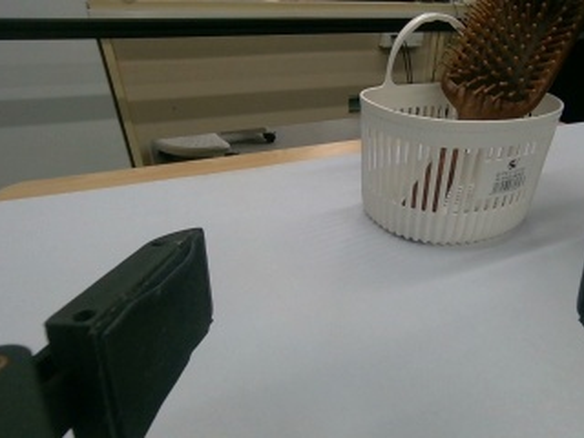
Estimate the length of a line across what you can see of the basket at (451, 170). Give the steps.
Physical span ≈ 14.5 cm
Edge pixels: (361, 104), (543, 166)
Span in pixels = √((543 − 361)² + (166 − 104)²) = 192 px
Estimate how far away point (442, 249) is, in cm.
30.6
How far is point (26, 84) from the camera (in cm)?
109.9
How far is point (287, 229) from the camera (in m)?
0.327
